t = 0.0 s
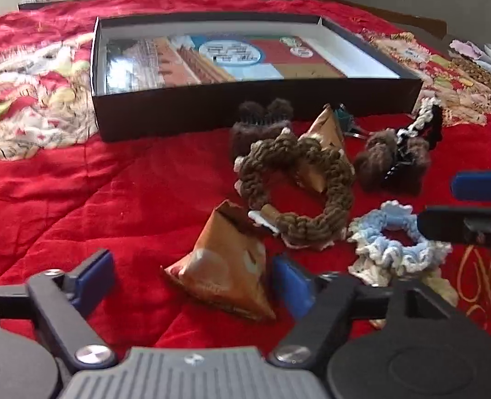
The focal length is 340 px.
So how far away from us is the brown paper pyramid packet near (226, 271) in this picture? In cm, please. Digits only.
13.6

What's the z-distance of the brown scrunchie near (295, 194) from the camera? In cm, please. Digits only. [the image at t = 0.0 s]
21.8

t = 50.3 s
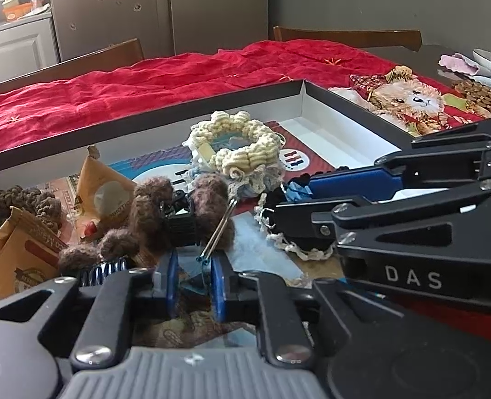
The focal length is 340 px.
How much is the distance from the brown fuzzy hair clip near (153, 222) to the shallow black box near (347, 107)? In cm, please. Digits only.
20.5

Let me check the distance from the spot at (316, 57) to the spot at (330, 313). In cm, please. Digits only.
50.2

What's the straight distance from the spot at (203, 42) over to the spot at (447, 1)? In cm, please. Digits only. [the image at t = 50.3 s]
95.6

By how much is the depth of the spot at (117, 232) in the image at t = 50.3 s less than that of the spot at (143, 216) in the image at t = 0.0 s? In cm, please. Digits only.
4.1

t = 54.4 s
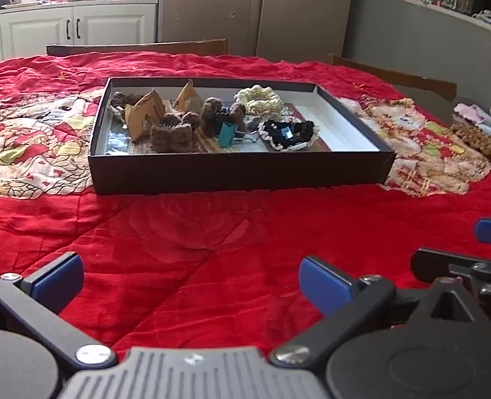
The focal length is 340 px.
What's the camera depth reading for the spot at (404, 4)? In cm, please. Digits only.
118.9

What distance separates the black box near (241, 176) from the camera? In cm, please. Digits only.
31.6

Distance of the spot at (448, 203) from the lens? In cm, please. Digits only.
36.4

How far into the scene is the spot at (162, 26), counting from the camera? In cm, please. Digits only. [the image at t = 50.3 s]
117.4

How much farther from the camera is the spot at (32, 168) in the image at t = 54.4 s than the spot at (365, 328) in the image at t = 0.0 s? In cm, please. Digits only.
13.8

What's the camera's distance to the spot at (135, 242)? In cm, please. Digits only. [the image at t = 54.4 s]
25.2

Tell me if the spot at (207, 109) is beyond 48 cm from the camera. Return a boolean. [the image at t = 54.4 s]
False

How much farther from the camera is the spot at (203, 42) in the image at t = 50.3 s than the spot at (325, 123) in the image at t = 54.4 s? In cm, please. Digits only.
81.5

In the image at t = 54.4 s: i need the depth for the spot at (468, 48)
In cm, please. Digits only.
93.1

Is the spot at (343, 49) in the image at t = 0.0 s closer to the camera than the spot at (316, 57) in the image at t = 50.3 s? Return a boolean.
True

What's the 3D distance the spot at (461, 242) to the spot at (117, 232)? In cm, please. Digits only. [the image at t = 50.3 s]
13.9

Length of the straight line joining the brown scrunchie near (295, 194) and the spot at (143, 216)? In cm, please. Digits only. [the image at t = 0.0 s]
9.6

